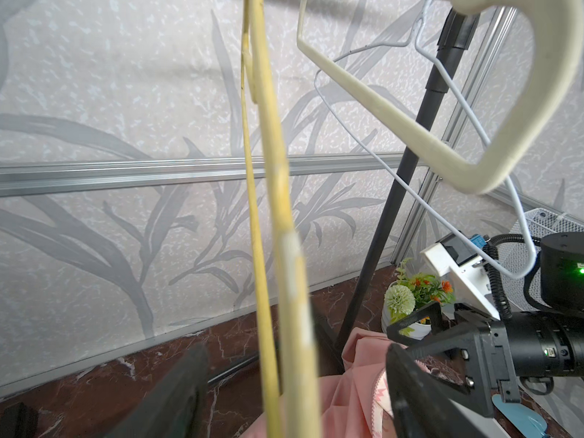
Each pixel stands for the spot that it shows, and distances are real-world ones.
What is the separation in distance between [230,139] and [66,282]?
37.1 cm

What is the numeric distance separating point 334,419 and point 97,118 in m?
0.514

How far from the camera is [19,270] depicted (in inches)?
15.80

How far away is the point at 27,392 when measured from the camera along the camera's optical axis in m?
0.466

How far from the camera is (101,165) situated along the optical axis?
35.9cm

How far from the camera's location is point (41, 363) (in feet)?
1.631

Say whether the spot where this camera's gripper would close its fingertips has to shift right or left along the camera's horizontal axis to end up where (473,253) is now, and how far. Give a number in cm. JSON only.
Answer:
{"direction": "right", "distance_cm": 19.2}

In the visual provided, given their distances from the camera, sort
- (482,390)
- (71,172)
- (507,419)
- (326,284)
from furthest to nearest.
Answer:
1. (326,284)
2. (507,419)
3. (71,172)
4. (482,390)

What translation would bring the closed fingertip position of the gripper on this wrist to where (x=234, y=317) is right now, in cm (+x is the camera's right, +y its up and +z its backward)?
(-15.3, -19.3, -55.9)

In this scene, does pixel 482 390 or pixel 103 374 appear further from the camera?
pixel 103 374

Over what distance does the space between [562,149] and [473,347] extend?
0.577 meters

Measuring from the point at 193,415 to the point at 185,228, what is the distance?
452 millimetres

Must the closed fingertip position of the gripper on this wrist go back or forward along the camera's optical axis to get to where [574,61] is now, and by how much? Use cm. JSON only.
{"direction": "back", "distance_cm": 3.0}

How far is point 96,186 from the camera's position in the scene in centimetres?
35.5

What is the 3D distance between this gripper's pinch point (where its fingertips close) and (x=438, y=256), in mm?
237

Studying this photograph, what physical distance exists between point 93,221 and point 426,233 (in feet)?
2.890

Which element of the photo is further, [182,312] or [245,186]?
[182,312]

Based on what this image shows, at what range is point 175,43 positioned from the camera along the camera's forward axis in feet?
1.135

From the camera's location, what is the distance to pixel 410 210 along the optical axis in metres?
0.827

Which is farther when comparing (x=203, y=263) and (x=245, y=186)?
(x=203, y=263)

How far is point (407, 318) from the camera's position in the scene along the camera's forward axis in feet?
1.072

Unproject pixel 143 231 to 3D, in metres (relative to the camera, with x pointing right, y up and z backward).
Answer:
(-0.272, -0.021, -0.462)

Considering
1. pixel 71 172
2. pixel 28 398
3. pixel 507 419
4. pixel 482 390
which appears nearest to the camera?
pixel 482 390

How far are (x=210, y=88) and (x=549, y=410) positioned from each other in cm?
100.5

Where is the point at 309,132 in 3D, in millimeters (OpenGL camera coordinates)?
(37, 169, -511)

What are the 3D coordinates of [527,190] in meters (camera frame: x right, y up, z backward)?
(0.564, 0.064, -0.569)

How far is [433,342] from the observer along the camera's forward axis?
0.226 meters
